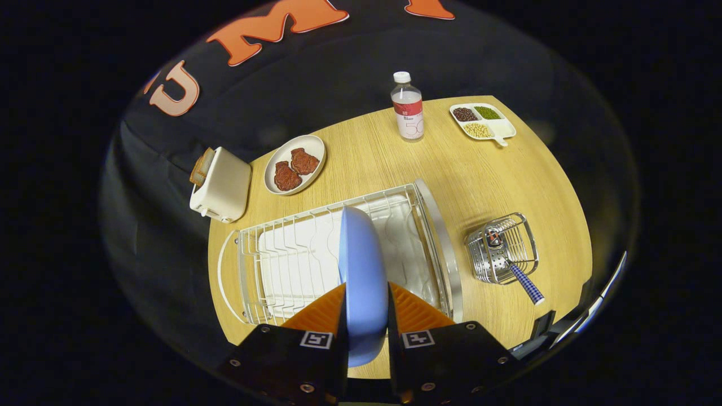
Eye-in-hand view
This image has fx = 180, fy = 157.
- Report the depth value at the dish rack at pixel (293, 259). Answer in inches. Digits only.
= 13.5
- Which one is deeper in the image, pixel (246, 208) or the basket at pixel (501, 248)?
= pixel (246, 208)
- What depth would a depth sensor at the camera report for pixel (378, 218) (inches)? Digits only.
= 12.7
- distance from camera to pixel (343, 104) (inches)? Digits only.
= 18.4
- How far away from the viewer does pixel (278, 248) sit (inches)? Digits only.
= 13.9
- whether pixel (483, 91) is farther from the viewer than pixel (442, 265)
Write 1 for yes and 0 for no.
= 1
